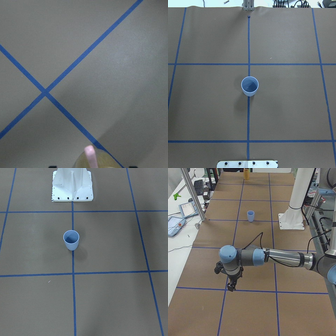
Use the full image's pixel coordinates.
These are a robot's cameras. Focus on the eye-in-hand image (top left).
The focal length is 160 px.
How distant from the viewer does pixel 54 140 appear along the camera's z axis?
323mm

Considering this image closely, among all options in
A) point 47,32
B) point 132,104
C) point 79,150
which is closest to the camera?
point 79,150

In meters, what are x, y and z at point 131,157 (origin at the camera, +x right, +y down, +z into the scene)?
(0.092, 0.144, 0.321)

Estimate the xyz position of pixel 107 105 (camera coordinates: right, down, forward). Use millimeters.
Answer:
(49, 44, 341)

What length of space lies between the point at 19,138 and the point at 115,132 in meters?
0.194

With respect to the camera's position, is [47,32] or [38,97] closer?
[38,97]

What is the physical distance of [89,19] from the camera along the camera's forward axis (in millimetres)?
384

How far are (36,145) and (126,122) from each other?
0.616 ft

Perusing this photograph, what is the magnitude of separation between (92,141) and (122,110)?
0.088 m

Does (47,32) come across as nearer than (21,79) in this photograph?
No

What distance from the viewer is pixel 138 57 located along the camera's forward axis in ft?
1.202

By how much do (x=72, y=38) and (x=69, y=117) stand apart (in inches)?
6.93

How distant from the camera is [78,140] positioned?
0.325 meters

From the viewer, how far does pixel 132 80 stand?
1.162 ft

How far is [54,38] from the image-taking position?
37.1cm

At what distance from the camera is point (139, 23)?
15.14 inches

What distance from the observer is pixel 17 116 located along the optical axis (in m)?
0.331

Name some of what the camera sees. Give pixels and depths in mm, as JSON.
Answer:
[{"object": "tan cup", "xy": [101, 161], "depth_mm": 220}]
